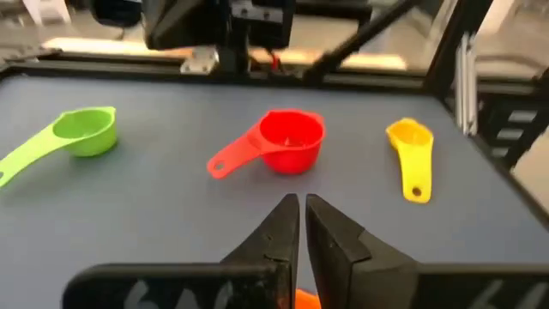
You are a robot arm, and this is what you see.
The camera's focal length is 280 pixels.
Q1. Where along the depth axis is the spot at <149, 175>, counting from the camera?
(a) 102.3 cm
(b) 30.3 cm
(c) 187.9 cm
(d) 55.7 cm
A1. b

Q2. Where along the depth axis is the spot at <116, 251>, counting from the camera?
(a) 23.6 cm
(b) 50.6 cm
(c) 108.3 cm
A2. a

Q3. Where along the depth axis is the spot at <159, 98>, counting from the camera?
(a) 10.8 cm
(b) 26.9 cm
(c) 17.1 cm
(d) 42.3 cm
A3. d

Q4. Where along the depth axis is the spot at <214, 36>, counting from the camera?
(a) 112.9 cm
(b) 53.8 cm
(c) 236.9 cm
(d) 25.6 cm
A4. d

